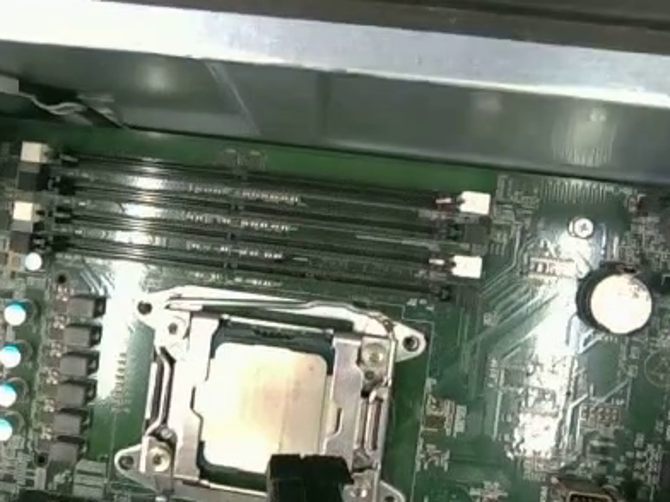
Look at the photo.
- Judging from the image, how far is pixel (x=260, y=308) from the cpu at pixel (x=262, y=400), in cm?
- 3cm.
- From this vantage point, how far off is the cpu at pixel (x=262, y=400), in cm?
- 23cm.
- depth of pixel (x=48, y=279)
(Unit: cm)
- 24cm.
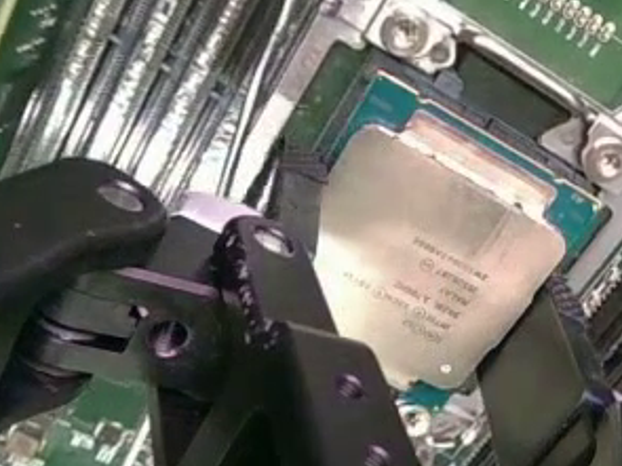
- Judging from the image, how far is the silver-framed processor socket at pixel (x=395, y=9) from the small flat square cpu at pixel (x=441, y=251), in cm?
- 4cm.
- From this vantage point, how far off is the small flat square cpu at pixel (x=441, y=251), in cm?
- 15cm.
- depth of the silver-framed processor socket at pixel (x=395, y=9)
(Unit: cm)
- 15cm.
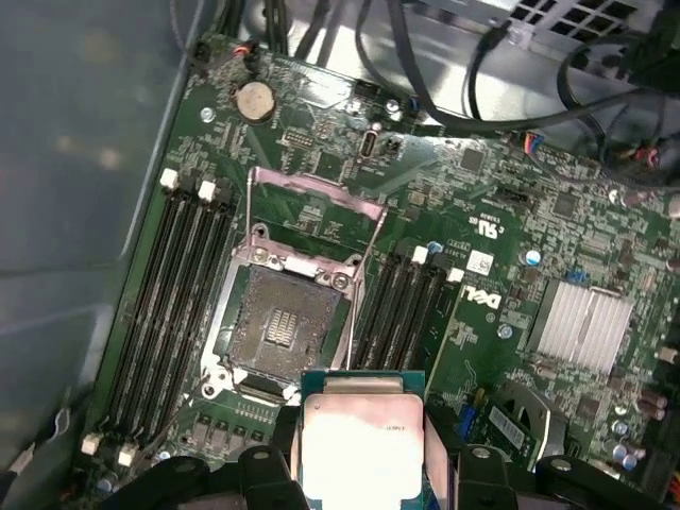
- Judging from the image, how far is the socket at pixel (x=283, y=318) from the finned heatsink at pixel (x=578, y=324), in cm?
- 16cm.
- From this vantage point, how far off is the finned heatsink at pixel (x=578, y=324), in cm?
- 23cm.
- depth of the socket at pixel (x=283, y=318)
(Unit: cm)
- 23cm.
